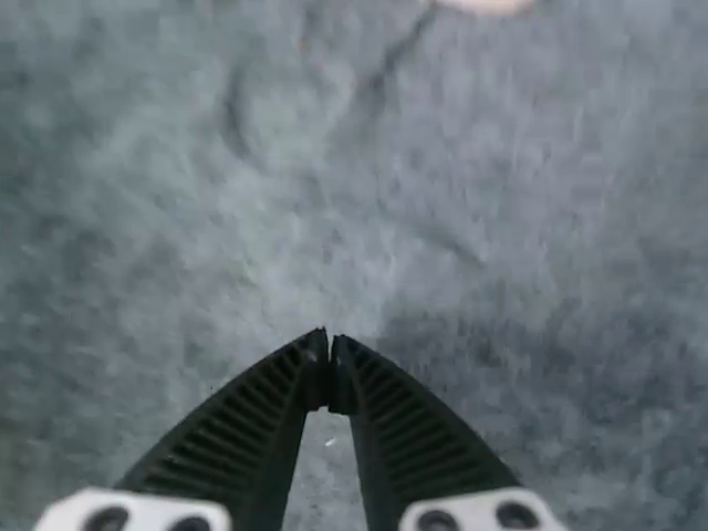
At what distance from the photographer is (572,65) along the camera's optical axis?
0.15 metres

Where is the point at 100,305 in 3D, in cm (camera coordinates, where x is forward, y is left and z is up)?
(16.5, 8.1, -1.5)

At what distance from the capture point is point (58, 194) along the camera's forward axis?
0.561 feet

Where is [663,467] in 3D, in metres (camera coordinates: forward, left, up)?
(0.137, -0.085, -0.056)

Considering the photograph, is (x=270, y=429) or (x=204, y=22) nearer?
(x=270, y=429)

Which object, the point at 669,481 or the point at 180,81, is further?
the point at 180,81

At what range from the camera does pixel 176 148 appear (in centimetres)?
16.6

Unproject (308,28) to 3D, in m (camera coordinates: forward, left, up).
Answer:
(0.165, 0.014, 0.076)

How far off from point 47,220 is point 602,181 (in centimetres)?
17.8

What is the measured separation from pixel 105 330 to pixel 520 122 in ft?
0.48

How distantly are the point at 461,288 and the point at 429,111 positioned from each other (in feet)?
0.18

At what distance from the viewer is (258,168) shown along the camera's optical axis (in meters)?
0.16

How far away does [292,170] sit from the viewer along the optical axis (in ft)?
0.53

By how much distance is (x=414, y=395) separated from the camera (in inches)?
4.16

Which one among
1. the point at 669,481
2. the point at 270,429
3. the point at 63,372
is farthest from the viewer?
the point at 63,372

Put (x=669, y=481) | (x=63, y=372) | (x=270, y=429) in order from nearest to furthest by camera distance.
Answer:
1. (x=270, y=429)
2. (x=669, y=481)
3. (x=63, y=372)

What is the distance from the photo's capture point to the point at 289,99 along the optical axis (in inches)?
6.41

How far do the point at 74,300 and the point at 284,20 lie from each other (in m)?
0.12

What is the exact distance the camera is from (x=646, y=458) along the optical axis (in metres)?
0.14

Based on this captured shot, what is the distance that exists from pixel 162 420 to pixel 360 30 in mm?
139

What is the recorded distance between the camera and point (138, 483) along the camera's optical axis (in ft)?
0.26
